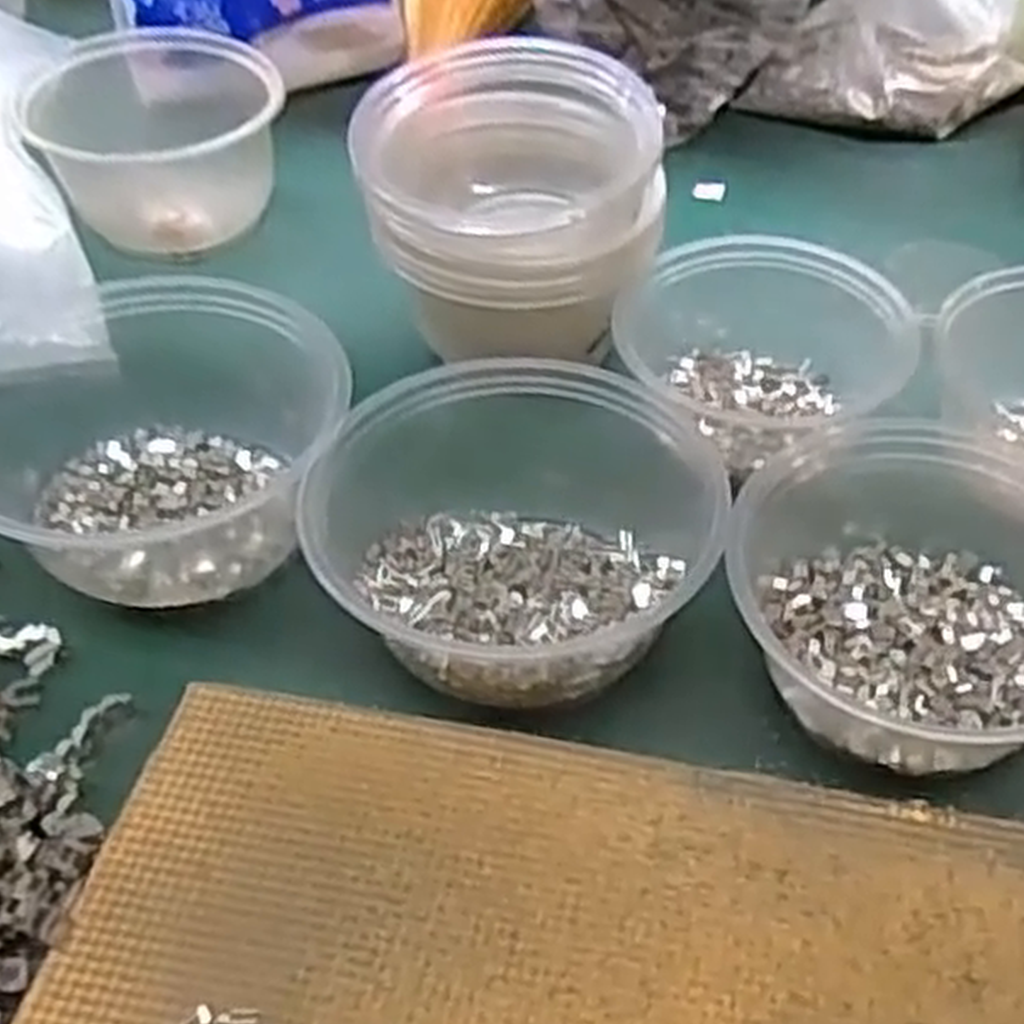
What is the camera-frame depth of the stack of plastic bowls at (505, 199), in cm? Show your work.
Opposite edges: (507, 36), (505, 357)
Physical size parallel to the image plane ≈ 13.0 cm
Apparent size = √((507 − 505)² + (357 − 36)²) = 321 px
Focal length ≈ 1220 px
Depth = focal length × physical size / apparent size = 1220 × 13.0 / 321 = 49.4 cm
